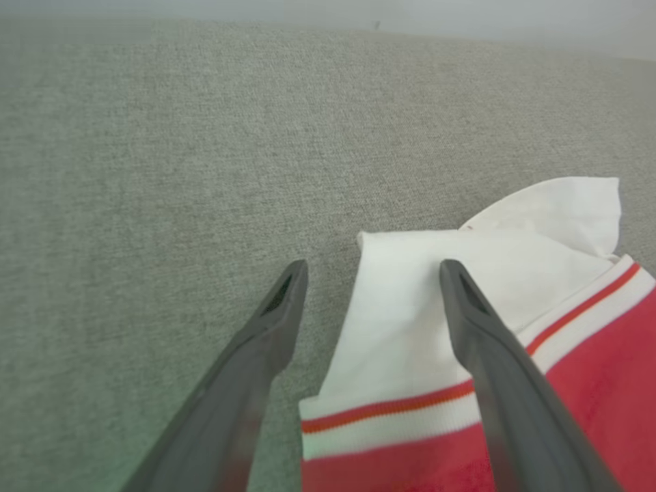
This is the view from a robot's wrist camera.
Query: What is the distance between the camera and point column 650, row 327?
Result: 0.117 metres
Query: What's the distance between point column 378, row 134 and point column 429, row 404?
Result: 0.111 metres
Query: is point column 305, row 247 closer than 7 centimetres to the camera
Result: no
